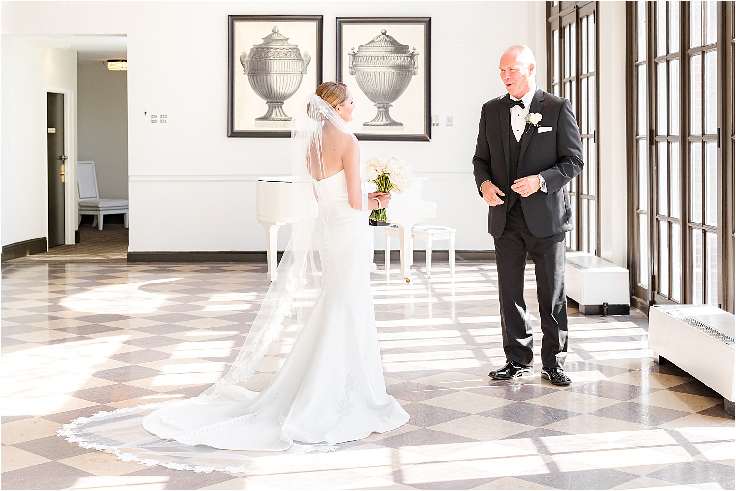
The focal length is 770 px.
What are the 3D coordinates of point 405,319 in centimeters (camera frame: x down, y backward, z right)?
(57, -590, 28)

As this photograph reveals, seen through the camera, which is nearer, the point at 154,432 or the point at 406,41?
the point at 154,432

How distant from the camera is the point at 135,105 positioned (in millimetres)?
9273

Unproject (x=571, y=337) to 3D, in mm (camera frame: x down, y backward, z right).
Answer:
(632, -5293, 1387)

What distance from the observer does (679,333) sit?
163 inches

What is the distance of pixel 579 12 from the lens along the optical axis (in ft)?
24.7

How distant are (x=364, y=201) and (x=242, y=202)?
5944 millimetres

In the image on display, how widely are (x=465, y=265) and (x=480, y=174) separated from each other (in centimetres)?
500

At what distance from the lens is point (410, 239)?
786cm

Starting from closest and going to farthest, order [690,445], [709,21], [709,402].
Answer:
[690,445]
[709,402]
[709,21]

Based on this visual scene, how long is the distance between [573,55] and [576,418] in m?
5.23

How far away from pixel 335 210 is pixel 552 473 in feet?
4.92

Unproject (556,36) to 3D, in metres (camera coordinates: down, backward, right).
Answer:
(-2.32, -8.58, 2.09)

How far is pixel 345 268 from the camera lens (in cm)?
358

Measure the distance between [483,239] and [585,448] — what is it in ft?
21.0

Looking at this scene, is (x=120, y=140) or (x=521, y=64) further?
(x=120, y=140)

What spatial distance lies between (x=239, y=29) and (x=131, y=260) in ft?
10.1

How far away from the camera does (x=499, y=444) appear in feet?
10.5

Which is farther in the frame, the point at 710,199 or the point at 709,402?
the point at 710,199

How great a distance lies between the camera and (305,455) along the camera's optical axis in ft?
10.1

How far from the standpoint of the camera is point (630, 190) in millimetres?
6316

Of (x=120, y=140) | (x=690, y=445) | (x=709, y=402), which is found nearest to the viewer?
(x=690, y=445)

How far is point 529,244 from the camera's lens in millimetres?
4090
